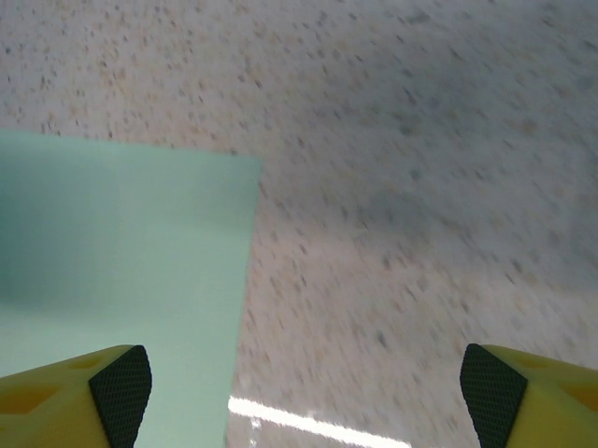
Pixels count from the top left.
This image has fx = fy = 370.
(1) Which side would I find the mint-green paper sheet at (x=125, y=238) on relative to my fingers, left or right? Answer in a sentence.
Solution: The side of the gripper that the mint-green paper sheet at (x=125, y=238) is on is the left.
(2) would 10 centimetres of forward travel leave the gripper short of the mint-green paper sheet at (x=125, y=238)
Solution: no
